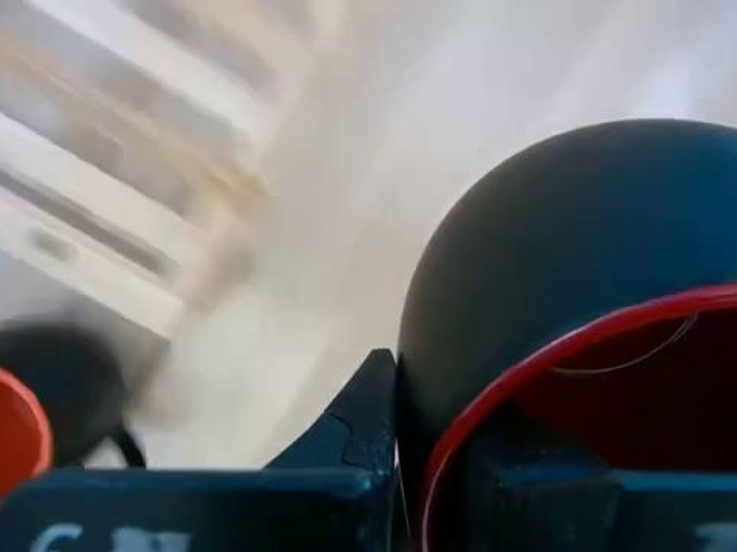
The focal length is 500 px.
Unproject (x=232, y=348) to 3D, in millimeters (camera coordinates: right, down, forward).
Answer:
(-99, 53, 359)

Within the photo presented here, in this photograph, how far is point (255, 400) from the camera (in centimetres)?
36.6

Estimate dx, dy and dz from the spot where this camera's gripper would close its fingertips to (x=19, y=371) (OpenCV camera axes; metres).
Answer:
(-0.194, 0.031, 0.148)

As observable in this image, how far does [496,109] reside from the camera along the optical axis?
0.347 metres

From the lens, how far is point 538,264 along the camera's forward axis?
7.4 cm

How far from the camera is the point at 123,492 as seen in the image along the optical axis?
0.114 feet

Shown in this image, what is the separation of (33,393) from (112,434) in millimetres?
105

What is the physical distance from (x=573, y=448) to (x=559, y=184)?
0.140ft

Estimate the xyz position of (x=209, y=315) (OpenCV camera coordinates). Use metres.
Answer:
(-0.114, 0.028, 0.353)

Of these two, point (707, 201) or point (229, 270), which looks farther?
point (229, 270)

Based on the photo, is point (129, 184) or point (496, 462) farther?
point (129, 184)

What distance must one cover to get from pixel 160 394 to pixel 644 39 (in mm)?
426

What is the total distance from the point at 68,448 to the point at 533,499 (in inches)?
11.81

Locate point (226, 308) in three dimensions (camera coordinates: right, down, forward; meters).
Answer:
(-0.102, 0.024, 0.353)

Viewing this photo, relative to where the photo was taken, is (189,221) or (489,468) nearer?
(489,468)

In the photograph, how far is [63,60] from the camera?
1.047 feet

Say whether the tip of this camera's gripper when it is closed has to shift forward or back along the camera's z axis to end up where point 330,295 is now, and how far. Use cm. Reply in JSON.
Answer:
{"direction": "forward", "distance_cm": 24.9}

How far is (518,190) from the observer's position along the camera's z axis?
8.8 centimetres

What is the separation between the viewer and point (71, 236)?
33.6 centimetres

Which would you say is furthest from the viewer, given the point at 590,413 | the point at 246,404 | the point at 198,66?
the point at 246,404

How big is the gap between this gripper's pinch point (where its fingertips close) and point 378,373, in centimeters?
1.9

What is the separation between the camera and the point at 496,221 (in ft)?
0.283

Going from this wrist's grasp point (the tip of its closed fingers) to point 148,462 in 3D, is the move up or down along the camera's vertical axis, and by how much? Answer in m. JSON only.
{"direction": "down", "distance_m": 0.120}

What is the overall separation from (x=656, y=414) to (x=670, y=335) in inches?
0.87

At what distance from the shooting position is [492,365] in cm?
6.9

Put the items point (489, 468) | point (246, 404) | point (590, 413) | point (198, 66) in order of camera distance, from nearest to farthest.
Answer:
point (489, 468), point (590, 413), point (198, 66), point (246, 404)
